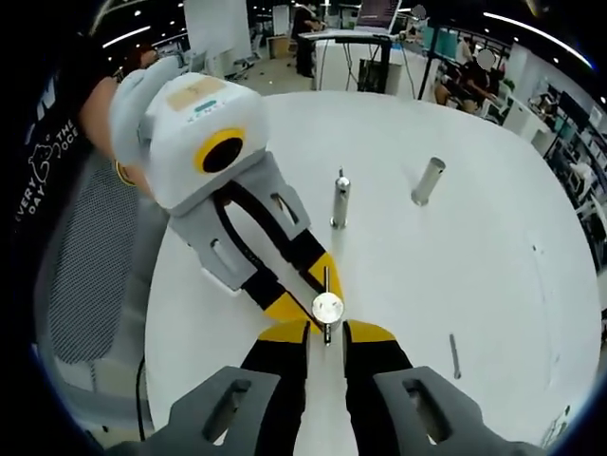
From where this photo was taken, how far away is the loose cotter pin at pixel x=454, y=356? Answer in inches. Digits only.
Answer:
5.4
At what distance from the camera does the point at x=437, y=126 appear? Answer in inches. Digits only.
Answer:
13.8
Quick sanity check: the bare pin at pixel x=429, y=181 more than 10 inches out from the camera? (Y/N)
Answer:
N
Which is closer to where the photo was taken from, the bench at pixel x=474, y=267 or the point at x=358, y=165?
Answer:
bench at pixel x=474, y=267
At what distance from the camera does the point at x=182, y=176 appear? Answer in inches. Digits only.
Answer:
2.8
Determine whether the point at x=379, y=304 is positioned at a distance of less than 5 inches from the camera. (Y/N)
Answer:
N
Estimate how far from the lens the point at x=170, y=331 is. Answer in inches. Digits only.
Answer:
6.2
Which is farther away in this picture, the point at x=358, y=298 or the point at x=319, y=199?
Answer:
point at x=319, y=199
